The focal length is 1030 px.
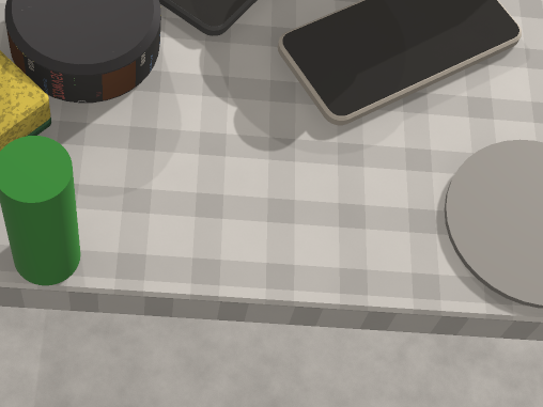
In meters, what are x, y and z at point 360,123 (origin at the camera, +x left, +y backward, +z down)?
(-0.051, -0.590, -0.046)

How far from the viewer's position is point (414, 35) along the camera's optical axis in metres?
0.61

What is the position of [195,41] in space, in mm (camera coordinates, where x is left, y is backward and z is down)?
(45, -603, -95)

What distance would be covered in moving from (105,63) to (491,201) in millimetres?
223

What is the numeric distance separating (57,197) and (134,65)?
134 mm

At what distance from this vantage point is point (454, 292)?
54.7 cm

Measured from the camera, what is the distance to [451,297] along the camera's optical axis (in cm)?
54.5

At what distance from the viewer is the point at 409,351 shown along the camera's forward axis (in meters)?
1.53

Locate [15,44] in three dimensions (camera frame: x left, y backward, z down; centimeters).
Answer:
(13.7, -55.0, -8.5)

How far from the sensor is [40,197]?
44.4cm

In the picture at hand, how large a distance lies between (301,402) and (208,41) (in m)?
0.95

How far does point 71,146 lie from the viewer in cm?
56.0

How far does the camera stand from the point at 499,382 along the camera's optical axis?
1.52m

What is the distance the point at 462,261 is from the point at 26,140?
0.790 ft

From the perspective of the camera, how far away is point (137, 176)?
55.6 centimetres

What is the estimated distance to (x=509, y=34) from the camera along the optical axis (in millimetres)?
623
